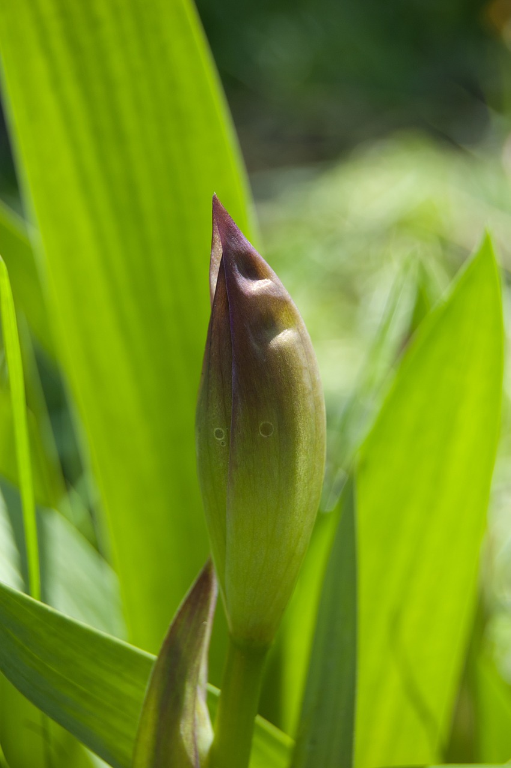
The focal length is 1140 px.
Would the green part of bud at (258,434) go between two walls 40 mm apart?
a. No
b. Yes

b

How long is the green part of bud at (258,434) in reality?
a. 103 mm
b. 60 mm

b

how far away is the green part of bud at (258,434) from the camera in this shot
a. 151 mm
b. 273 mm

a

